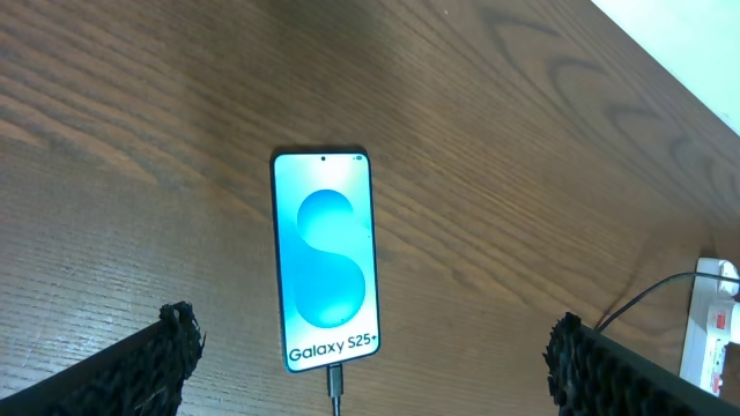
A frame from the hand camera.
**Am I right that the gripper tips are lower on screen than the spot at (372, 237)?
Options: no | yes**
yes

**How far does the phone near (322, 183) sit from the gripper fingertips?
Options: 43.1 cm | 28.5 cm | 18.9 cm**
18.9 cm

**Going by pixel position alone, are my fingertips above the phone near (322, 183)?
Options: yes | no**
no

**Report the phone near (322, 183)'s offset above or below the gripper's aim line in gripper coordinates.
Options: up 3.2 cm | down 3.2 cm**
down 3.2 cm

